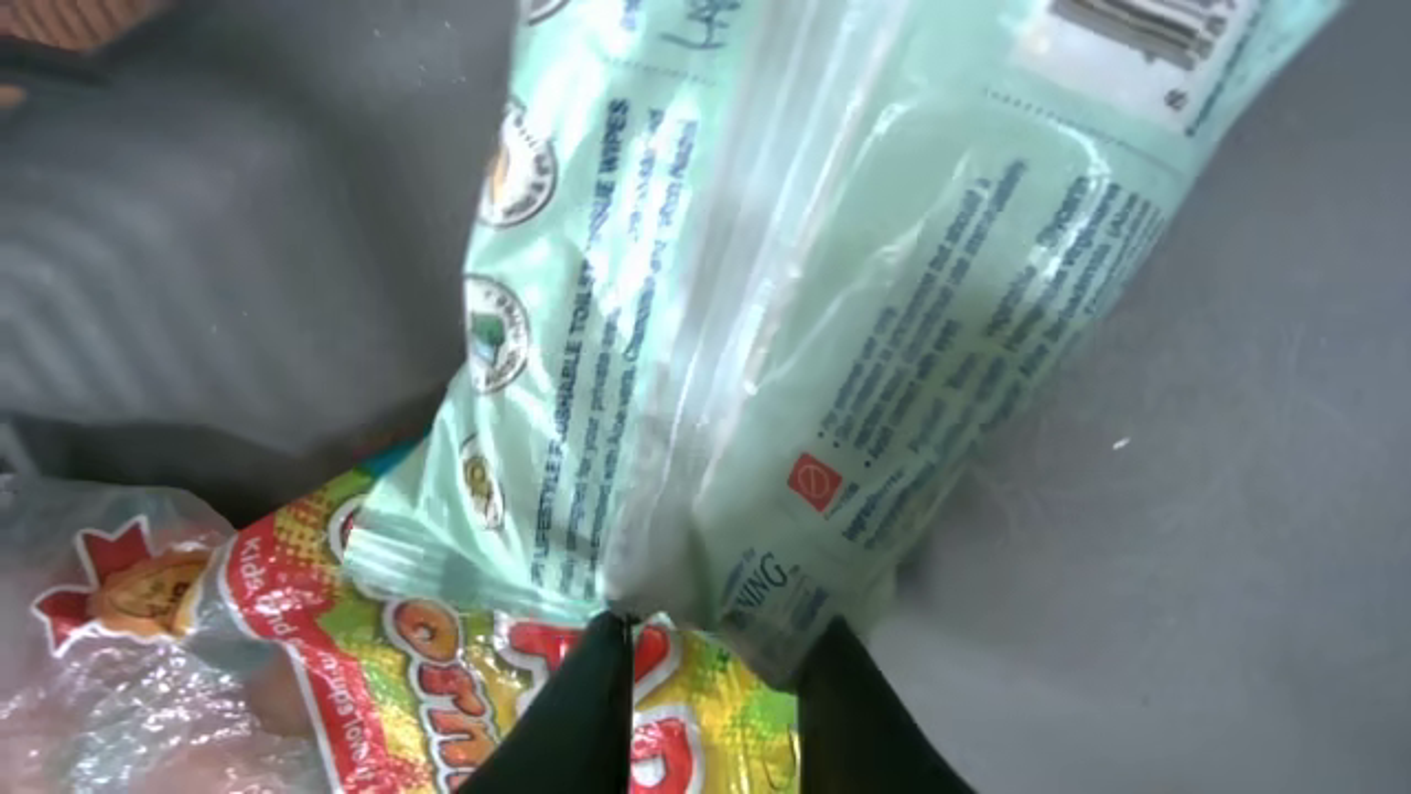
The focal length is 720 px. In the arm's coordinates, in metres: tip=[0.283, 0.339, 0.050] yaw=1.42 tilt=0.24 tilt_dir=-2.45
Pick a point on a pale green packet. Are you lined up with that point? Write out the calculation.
Pale green packet: at (949, 151)
Going straight down, the gripper lands at: (730, 557)
Gap right in the image ≈ 0.024 m
Gap up in the image ≈ 0.063 m
Image right, in the arm's axes = (cos(yaw), sin(yaw)) = (cos(1.42), sin(1.42)) = (0.150, 0.989)
Image up, in the arm's axes = (-sin(yaw), cos(yaw)) = (-0.989, 0.150)
Move = gap right · image right + gap up · image up = 0.024 · (0.150, 0.989) + 0.063 · (-0.989, 0.150) = (-0.059, 0.033) m
Goal = tip + move = (0.283, 0.339) + (-0.059, 0.033) = (0.224, 0.372) m
Distance to move = √((-0.059)² + 0.033²) = 0.068 m
Lined up (within 0.02 m)? 0.068 ≥ 0.02, so no
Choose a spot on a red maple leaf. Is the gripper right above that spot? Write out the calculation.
Red maple leaf: at (111, 552)
Going straight down, the gripper lands at: (730, 557)
Gap right in the image ≈ -0.098 m
Gap up in the image ≈ 0.002 m
Image right, in the arm's axes = (cos(yaw), sin(yaw)) = (cos(1.42), sin(1.42)) = (0.150, 0.989)
Image up, in the arm's axes = (-sin(yaw), cos(yaw)) = (-0.989, 0.150)
Move = gap right · image right + gap up · image up = -0.098 · (0.150, 0.989) + 0.002 · (-0.989, 0.150) = (-0.017, -0.097) m
Goal = tip + move = (0.283, 0.339) + (-0.017, -0.097) = (0.266, 0.242) m
Distance to move = √((-0.017)² + (-0.097)²) = 0.098 m
Lined up (within 0.02 m)? 0.098 ≥ 0.02, so no
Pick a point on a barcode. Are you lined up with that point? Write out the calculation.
Barcode: at (1182, 34)
Going straight down, the gripper lands at: (730, 557)
Gap right in the image ≈ 0.041 m
Gap up in the image ≈ 0.073 m
Image right, in the arm's axes = (cos(yaw), sin(yaw)) = (cos(1.42), sin(1.42)) = (0.150, 0.989)
Image up, in the arm's axes = (-sin(yaw), cos(yaw)) = (-0.989, 0.150)
Move = gap right · image right + gap up · image up = 0.041 · (0.150, 0.989) + 0.073 · (-0.989, 0.150) = (-0.066, 0.051) m
Goal = tip + move = (0.283, 0.339) + (-0.066, 0.051) = (0.217, 0.390) m
Distance to move = √((-0.066)² + 0.051²) = 0.083 m
Lined up (within 0.02 m)? 0.083 ≥ 0.02, so no
